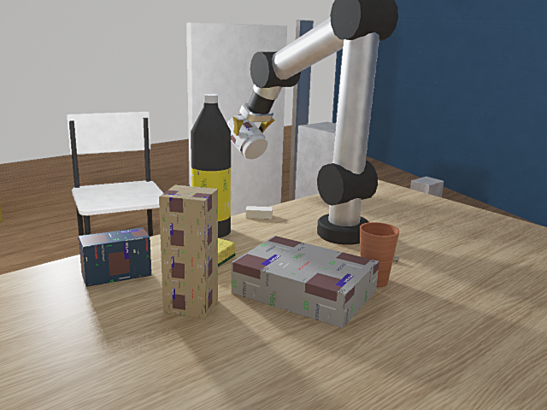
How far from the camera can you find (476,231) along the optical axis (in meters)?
1.30

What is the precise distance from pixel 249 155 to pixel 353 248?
0.48 meters

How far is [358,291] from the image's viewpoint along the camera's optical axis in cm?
90.7

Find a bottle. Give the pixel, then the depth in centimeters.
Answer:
(213, 158), 115.6 centimeters

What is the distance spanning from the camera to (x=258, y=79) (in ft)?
4.63

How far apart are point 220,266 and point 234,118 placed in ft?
1.75

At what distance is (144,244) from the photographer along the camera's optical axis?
1.00 metres

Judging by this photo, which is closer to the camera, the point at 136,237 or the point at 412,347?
the point at 412,347

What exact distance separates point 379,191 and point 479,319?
0.72 m

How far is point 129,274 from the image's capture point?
100.8 cm

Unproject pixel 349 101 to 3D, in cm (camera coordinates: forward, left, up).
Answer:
(112.4, -15.8, 21.4)

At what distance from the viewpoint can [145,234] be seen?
3.333 feet

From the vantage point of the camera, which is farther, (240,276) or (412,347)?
(240,276)

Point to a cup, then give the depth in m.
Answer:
[379,247], 0.978 m

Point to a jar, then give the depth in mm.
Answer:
(249, 139), 1501 mm

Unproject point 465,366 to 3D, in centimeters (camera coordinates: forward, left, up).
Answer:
(78.4, -27.6, -23.3)

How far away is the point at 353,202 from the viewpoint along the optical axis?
3.932 feet

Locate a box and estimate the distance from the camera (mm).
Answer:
[305, 279], 897 mm

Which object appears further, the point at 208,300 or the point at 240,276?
the point at 240,276

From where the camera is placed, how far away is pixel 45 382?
72.2cm

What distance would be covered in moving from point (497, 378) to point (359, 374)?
0.19 meters
